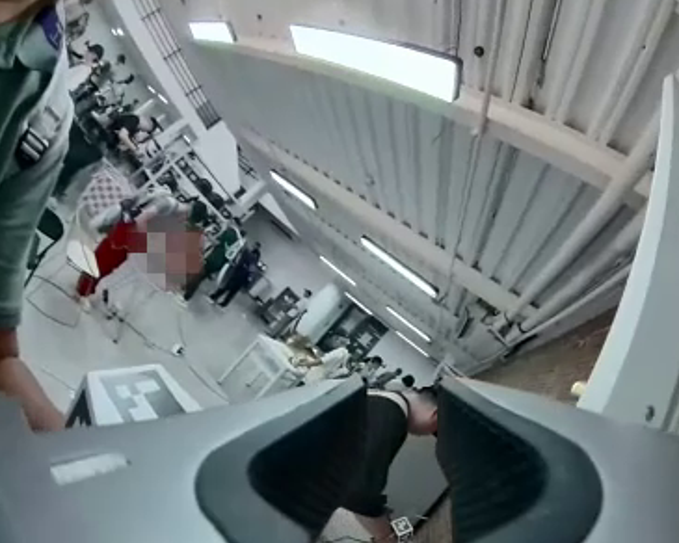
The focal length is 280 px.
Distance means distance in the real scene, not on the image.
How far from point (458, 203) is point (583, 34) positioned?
5.160ft

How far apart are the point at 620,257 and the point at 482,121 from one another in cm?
90.4

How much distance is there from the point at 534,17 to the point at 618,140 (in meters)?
0.674

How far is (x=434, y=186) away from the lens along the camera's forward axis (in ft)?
7.260

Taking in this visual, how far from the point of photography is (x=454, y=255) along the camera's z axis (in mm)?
2765

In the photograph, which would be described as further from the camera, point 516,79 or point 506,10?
point 516,79

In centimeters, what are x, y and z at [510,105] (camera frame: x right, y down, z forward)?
(82.8, -83.8, 108.6)

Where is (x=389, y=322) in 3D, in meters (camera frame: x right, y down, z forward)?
(0.844, 0.893, 4.776)

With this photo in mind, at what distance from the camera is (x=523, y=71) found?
92.3cm

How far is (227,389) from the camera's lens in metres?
3.745

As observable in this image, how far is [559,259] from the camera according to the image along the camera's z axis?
3.860ft

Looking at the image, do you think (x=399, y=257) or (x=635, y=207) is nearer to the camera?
(x=635, y=207)

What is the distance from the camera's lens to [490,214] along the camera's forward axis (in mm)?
1923

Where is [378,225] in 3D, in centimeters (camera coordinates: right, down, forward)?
(45.1, -53.8, 326.3)

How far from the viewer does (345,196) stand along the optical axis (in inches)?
140.43

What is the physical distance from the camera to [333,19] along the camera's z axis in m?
1.516

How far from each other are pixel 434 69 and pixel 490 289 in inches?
91.26

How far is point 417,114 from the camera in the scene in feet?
5.563

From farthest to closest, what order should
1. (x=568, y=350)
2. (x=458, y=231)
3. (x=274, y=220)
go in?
1. (x=274, y=220)
2. (x=458, y=231)
3. (x=568, y=350)

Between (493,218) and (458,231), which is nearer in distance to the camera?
(493,218)

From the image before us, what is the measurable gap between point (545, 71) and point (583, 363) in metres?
1.511

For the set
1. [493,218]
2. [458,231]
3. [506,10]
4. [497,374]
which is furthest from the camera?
[497,374]

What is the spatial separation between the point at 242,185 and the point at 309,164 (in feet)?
5.673
